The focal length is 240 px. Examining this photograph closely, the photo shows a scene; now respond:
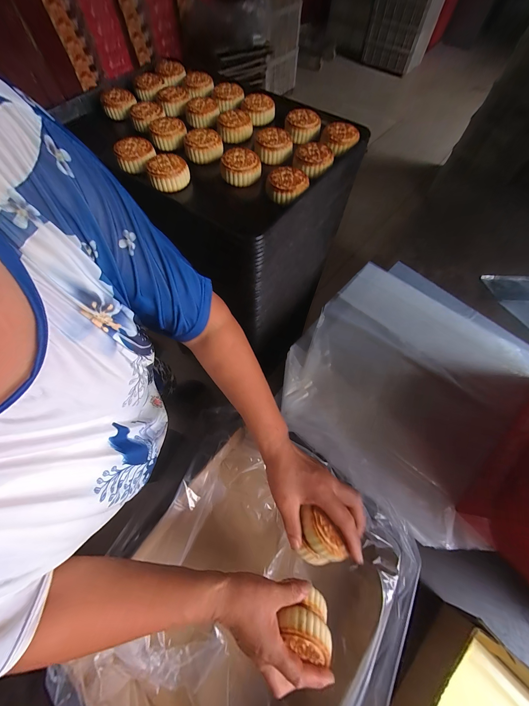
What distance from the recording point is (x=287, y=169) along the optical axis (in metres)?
0.43

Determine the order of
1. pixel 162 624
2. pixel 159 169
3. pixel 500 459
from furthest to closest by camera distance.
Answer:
pixel 500 459 → pixel 159 169 → pixel 162 624

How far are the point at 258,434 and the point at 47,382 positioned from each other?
0.748ft

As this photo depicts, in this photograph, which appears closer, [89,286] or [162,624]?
[89,286]

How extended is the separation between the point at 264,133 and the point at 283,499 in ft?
2.12

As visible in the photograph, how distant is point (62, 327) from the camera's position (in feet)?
0.67

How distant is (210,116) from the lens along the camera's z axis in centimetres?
53.9

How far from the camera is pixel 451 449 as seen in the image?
1.745 ft

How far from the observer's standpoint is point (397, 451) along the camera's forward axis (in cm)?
52.9

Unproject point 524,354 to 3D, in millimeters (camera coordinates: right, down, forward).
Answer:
(672, 4, 630)

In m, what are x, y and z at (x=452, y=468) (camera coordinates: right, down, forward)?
(0.399, 0.244, 0.517)

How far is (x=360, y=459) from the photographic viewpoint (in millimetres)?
512

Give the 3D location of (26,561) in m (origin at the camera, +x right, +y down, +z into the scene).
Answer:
(-0.202, 0.177, 0.208)

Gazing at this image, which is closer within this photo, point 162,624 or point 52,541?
point 52,541

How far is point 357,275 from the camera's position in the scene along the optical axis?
2.458 ft

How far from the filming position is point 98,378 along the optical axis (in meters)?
0.24

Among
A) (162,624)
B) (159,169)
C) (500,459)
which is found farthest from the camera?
(500,459)

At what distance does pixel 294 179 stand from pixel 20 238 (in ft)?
1.34

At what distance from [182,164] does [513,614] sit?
40.26 inches

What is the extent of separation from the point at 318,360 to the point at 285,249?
28.4 centimetres

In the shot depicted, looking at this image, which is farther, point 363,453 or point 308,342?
point 308,342

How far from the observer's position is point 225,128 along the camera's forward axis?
51.4 centimetres

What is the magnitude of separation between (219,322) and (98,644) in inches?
14.49
